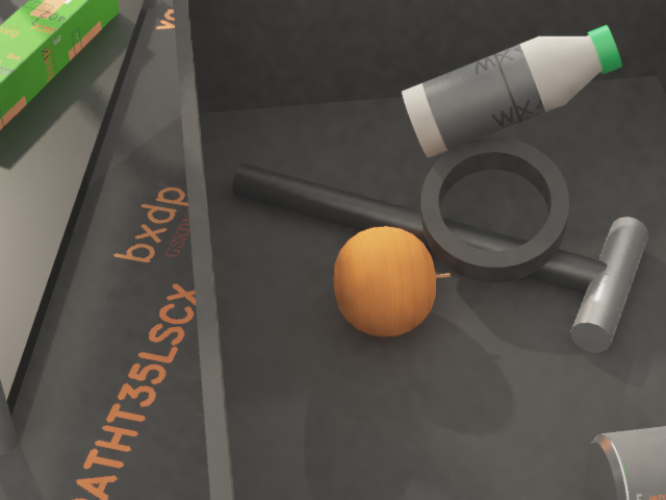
Query: Where along the depth axis is the box at pixel (17, 63), counting from the camera?
Result: about 970 mm
Query: Seen from the camera, which is farther off, the point at (74, 19) or the bottle at pixel (507, 88)?
Result: the point at (74, 19)
Query: Of the point at (398, 266) and the point at (247, 185), is the latter farther from the camera?
Result: yes
Query: How far back from the lens is the point at (226, 347)?
Result: about 822 mm
Query: Find out if the point at (462, 438) is farther than 1000 mm from the camera
Result: no
